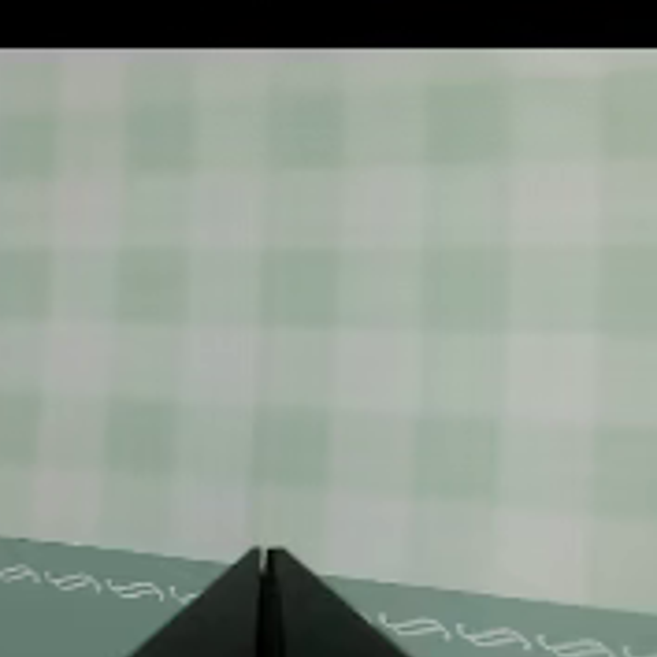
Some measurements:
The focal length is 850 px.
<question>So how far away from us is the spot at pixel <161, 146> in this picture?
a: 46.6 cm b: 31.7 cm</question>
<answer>a</answer>
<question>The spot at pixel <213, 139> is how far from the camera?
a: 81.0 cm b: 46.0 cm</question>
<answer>b</answer>
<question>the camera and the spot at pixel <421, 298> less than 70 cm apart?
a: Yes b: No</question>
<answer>a</answer>
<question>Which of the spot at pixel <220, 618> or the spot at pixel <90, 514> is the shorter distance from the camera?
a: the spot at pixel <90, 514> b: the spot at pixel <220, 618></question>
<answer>b</answer>
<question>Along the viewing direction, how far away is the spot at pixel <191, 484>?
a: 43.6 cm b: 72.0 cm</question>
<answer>a</answer>
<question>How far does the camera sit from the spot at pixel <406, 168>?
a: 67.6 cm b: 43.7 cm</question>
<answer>b</answer>
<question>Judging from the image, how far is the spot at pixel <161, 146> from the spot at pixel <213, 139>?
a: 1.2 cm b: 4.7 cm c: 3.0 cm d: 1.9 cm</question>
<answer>c</answer>
